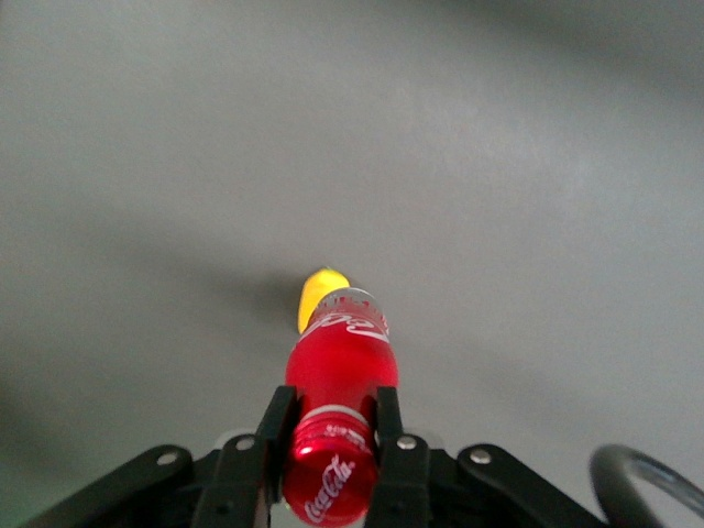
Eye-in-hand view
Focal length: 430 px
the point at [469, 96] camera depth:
0.42 metres
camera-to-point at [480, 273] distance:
0.45 metres
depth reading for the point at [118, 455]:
0.51 metres
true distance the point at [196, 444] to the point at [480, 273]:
0.39 metres
